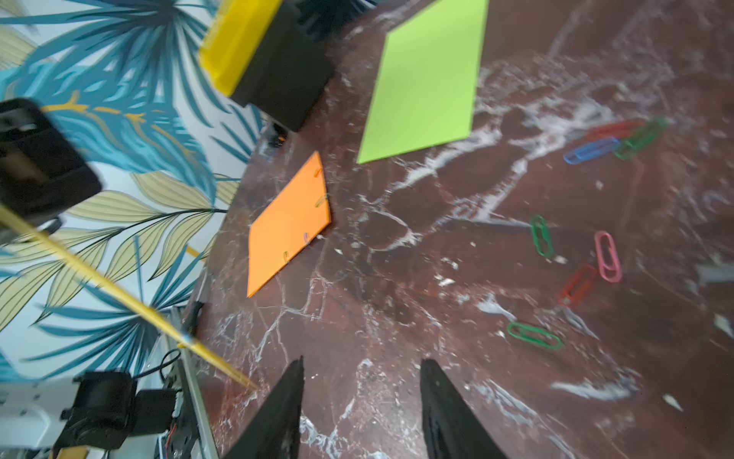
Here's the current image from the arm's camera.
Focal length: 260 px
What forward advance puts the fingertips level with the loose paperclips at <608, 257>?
6.8 centimetres
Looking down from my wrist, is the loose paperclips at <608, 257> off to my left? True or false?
false
